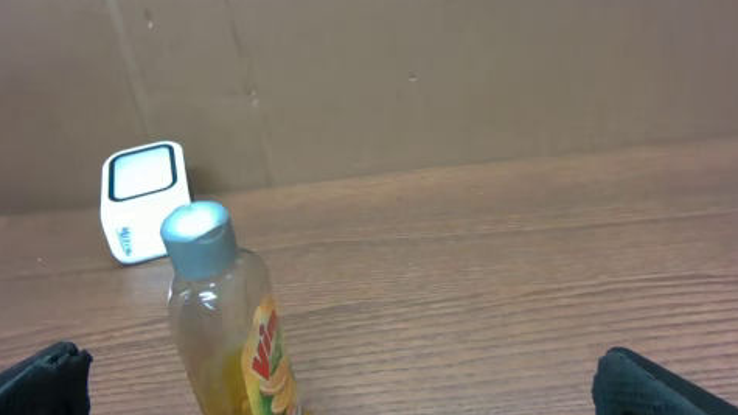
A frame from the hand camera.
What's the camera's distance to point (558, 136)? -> about 61 centimetres
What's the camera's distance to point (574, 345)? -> about 34 centimetres
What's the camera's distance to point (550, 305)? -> about 38 centimetres
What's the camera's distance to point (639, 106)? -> about 59 centimetres
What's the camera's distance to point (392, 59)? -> about 58 centimetres
